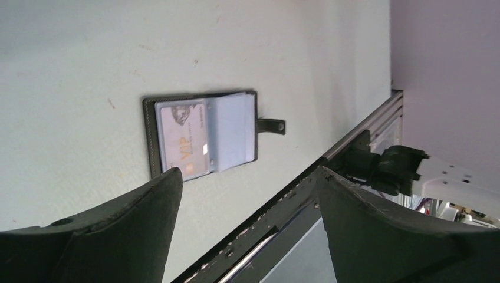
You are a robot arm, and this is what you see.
I'm trying to figure out where the pale whitish credit card is compared to the tips of the gripper fingers. Can you give me x, y, z in inches? The axes follow the camera: x right, y down, z forward.
Answer: (-3.0, -1.8, 5.5)
